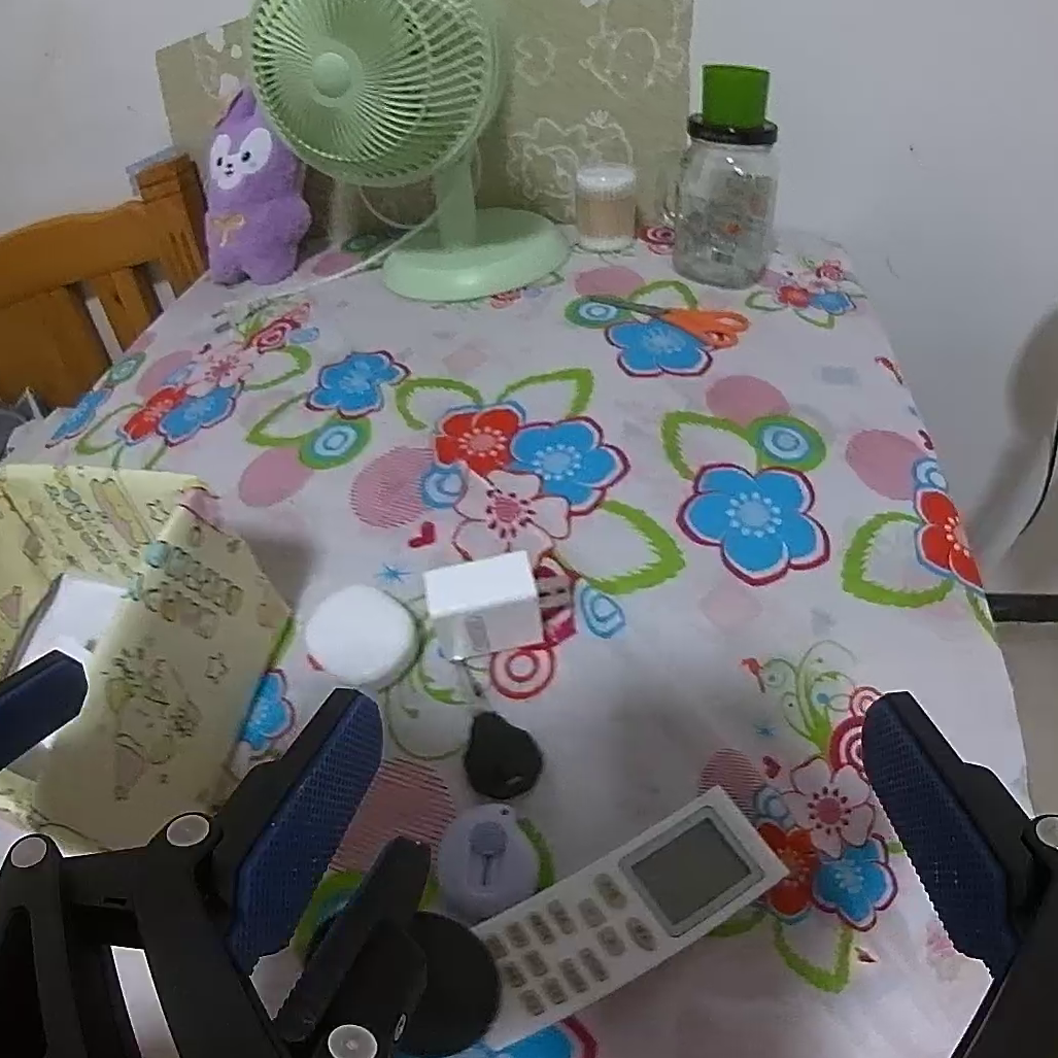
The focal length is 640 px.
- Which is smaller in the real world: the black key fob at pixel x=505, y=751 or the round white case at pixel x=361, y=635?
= black key fob
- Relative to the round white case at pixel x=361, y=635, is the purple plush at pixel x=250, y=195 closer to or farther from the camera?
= farther
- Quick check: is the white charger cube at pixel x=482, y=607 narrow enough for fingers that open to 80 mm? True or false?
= true
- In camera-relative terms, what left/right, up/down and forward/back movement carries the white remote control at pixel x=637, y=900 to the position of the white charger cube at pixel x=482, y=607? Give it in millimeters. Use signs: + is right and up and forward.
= (-60, 94, 60)
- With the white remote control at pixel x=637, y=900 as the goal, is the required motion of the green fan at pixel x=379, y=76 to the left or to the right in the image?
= right
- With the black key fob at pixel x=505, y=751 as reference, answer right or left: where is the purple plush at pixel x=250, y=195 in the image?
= left
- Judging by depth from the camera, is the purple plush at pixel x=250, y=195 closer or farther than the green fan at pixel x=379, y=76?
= farther
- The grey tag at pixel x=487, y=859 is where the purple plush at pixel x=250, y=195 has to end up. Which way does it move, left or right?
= right
